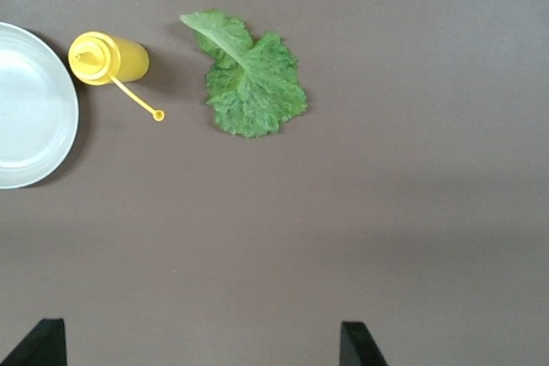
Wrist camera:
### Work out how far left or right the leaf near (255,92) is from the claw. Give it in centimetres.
3.4 centimetres to the right

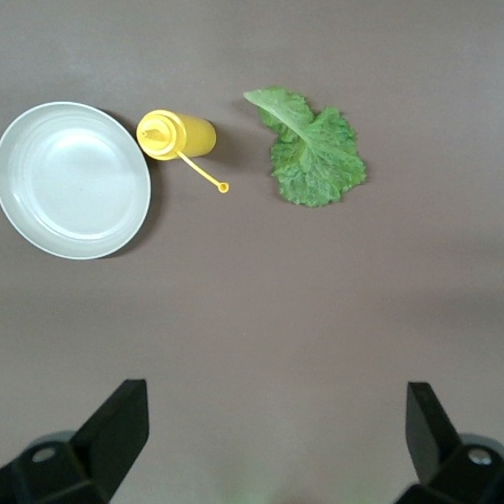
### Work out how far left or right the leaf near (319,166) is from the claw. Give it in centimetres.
2.6 centimetres to the right

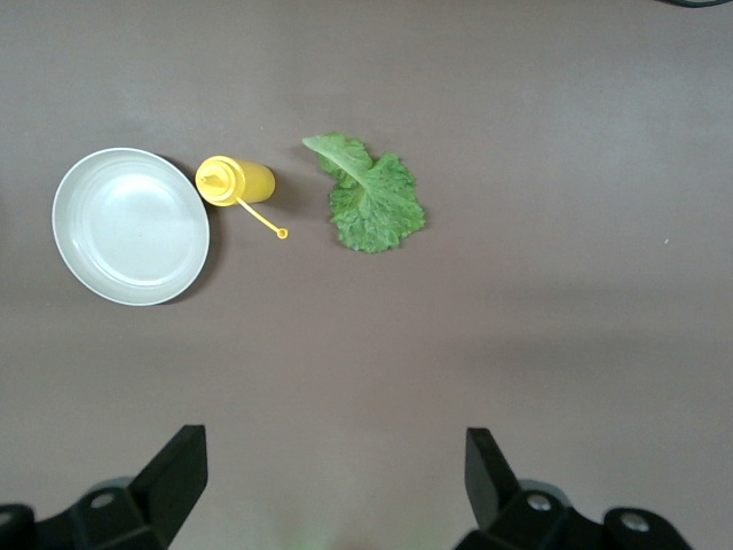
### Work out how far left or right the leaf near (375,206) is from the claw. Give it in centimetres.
2.2 centimetres to the right

